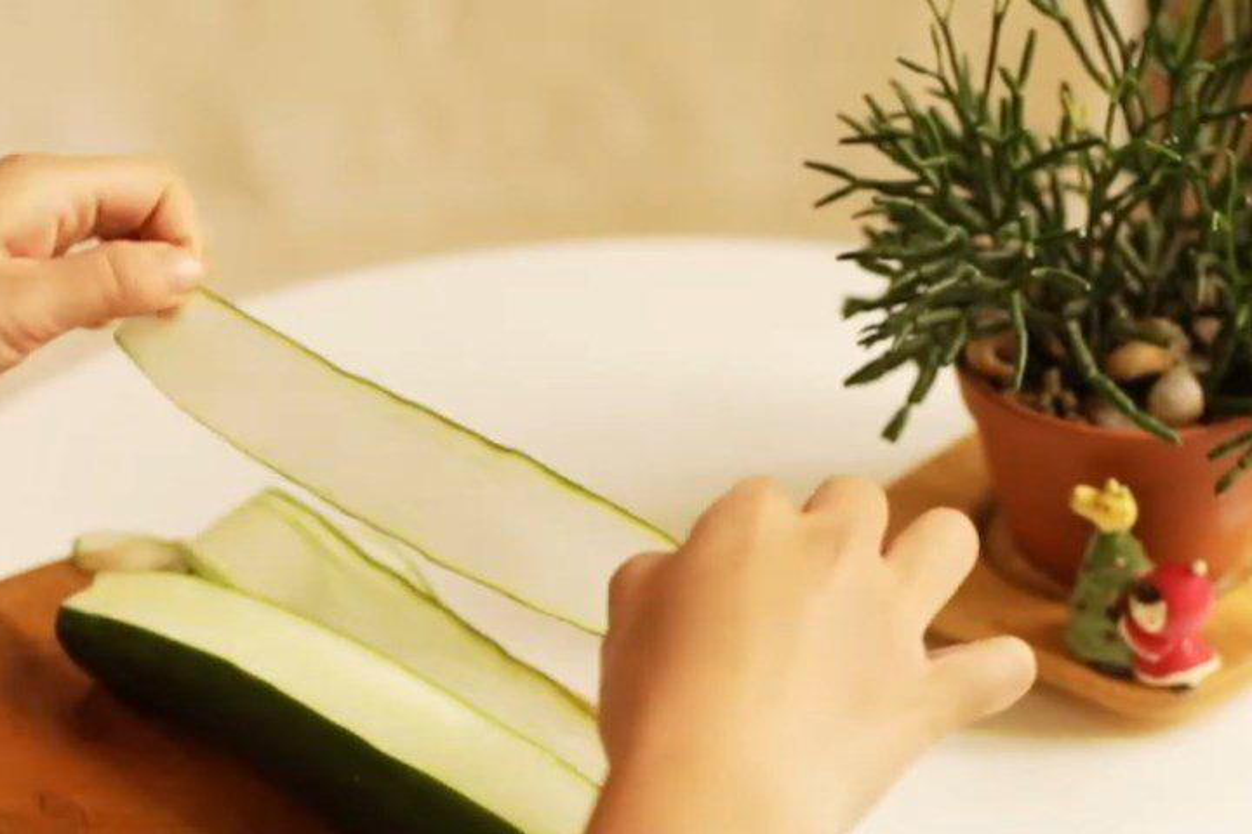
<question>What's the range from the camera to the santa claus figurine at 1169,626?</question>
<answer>0.759 m.</answer>
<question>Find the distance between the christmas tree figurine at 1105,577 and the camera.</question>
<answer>0.769 m.</answer>
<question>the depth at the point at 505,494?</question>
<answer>0.761 m.</answer>
